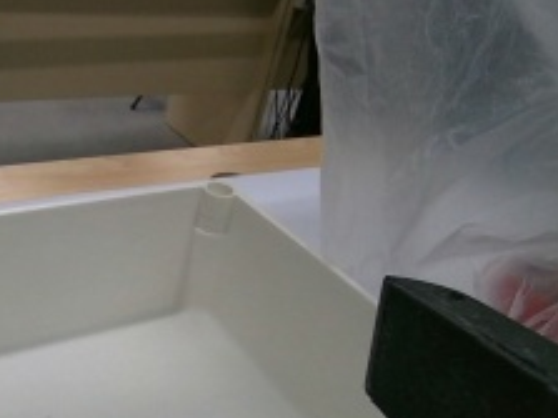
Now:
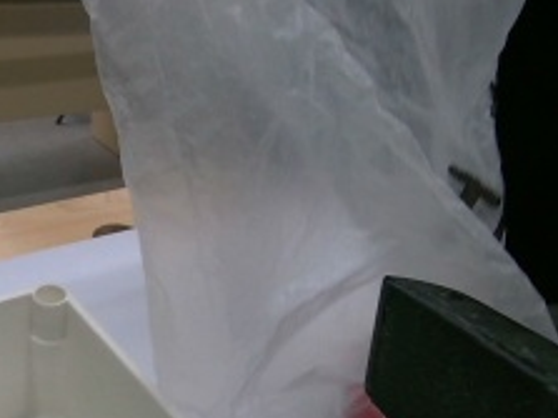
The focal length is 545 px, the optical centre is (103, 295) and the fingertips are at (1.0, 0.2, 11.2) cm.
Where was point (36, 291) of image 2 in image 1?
[207, 185]
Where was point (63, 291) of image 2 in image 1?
[229, 187]
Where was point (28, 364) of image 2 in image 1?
[187, 255]
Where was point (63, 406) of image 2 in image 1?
[215, 301]
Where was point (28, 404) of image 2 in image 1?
[178, 296]
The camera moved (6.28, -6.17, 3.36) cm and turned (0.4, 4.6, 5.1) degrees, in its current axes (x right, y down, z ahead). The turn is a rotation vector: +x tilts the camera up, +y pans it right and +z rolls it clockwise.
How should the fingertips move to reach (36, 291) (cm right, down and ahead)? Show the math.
Match in image 1: (207, 185)
Lens distortion: small
Without the rotation = (207, 185) rotated by (-0.4, -4.6, -5.1) degrees = (152, 183)
Parallax in x = 152 − 36 = 116 px
Pixels from centre = 152 − 103 = 49 px
Depth = (focal length × move right − pixels from centre × move ahead) / parallax = (545 × 6.28 − 49 × 3.36) / 116 = (3422.6 − 164.64) / 116 = 3257.96 / 116 = 28.1 cm
Right of the camera = (x − centre x) × depth / focal length = (36 − 103) × 28.1 / 545 = -3.5 cm
Down from the camera = (y − centre y) × depth / focal length = (291 − 295) × 28.1 / 545 = -0.2 cm
From the fingertips = (right, down, depth) − fingertips = (-3.5, -0.2, 28.1) − (1.0, 0.2, 11.2) = (-4.5, -0.4, 16.9) cm
Between the fingers? no
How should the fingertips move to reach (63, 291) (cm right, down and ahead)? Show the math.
Match in image 1: (229, 187)
Lens distortion: small
Without the rotation = (229, 187) rotated by (-0.4, -4.6, -5.1) degrees = (174, 184)
Parallax in x = 174 − 63 = 111 px
Pixels from centre = 174 − 103 = 71 px
Depth = (focal length × move right − pixels from centre × move ahead) / parallax = (545 × 6.28 − 71 × 3.36) / 111 = (3422.6 − 238.56) / 111 = 3184.04 / 111 = 28.7 cm
Right of the camera = (x − centre x) × depth / focal length = (63 − 103) × 28.7 / 545 = -2.1 cm
Down from the camera = (y − centre y) × depth / focal length = (291 − 295) × 28.7 / 545 = -0.2 cm
From the fingertips = (right, down, depth) − fingertips = (-2.1, -0.2, 28.7) − (1.0, 0.2, 11.2) = (-3.1, -0.4, 17.5) cm
Between the fingers? no
